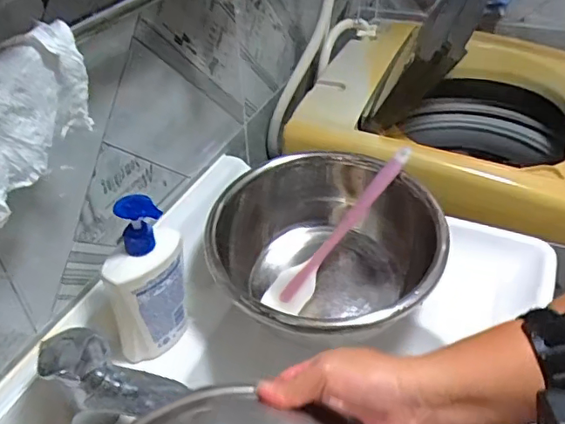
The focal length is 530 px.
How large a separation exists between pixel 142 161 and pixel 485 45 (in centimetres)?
81.2

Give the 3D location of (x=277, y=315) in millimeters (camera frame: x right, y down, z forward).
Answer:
(-5, 103, 532)

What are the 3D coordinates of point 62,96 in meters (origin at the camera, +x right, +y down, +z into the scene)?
(-0.174, -0.091, 0.423)

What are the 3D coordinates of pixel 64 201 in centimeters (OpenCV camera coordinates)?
(-22.3, -1.1, 54.7)

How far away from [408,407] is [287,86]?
72.9 cm

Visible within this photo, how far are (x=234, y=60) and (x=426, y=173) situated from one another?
0.325m

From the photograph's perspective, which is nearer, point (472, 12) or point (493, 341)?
point (493, 341)

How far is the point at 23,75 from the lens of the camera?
1.257ft

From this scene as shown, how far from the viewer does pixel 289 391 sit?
0.378m

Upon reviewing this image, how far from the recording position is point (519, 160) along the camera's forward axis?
46.26 inches

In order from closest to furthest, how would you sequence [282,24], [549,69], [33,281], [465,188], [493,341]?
[493,341]
[33,281]
[465,188]
[282,24]
[549,69]

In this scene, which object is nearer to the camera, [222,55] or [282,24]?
[222,55]

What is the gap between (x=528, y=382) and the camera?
33.7cm

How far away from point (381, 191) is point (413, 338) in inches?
7.36

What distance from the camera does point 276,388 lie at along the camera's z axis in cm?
39.2

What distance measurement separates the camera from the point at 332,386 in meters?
0.361

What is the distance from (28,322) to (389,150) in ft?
1.710

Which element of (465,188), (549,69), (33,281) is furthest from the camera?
(549,69)

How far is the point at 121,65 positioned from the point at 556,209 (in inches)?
22.90

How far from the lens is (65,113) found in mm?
429

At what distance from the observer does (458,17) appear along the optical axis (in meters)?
1.133

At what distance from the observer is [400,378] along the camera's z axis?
35.4cm

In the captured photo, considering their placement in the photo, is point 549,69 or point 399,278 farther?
point 549,69
